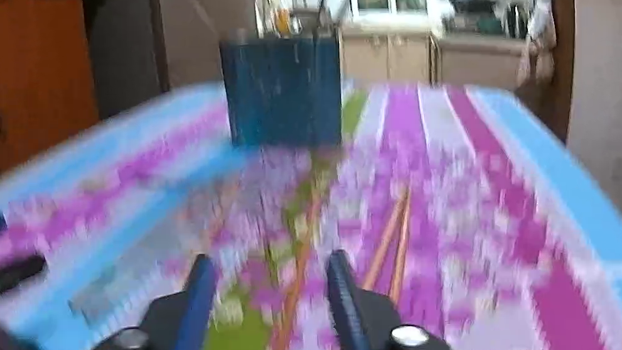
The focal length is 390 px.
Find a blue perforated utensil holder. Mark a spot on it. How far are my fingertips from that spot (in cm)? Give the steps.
Where the fingertips would meet: at (274, 279), depth ~ 12.9 cm
Blue perforated utensil holder: at (285, 95), depth ~ 44.4 cm
Ahead = object depth - fingertip depth = 44.4 - 12.9 = 31.5 cm
Right of the fingertips ~ 1.5 cm
Down from the fingertips ~ -12.6 cm
Straight-line distance = sqrt(ahead**2 + right**2 + down**2) = sqrt(31.5**2 + 1.5**2 + (-12.6)**2) = 34.0 cm
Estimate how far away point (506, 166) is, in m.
0.38
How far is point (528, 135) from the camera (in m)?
0.47
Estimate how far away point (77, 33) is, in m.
1.02
